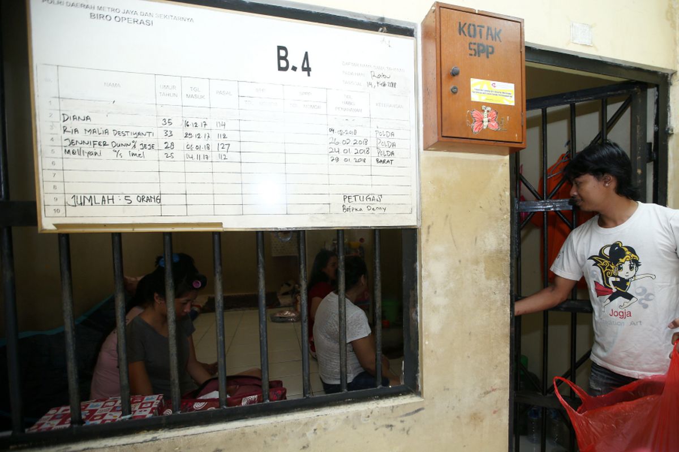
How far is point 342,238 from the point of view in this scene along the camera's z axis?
1225mm

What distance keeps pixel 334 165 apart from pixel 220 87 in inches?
18.4

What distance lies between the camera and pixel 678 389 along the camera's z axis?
112 cm

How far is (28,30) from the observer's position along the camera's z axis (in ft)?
3.01

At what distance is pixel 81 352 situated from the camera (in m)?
2.97

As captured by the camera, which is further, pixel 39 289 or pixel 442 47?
pixel 39 289

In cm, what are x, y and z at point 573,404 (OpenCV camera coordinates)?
(132, 101, 175)

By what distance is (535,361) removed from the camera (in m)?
3.21

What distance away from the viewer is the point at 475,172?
1309 mm

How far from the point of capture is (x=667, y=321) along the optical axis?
4.66 feet

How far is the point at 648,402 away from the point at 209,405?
5.75ft

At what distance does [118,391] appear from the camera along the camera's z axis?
5.89ft

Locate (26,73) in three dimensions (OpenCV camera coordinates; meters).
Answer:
(-2.71, -1.32, 2.68)

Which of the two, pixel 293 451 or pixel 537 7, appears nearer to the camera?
pixel 293 451

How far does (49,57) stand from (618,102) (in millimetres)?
2981

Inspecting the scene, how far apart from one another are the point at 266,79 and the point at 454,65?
706mm

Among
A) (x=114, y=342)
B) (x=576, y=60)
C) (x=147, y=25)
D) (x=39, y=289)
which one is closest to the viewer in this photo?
(x=147, y=25)

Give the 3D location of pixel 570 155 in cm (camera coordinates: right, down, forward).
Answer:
(156, -48, 209)

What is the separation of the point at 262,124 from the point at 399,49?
626 millimetres

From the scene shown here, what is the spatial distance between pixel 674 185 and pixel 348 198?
193cm

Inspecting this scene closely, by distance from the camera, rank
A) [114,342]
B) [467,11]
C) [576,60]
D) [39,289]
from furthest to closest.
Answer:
[39,289]
[114,342]
[576,60]
[467,11]

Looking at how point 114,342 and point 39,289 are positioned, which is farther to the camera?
point 39,289

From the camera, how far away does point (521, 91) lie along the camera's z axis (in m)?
1.27
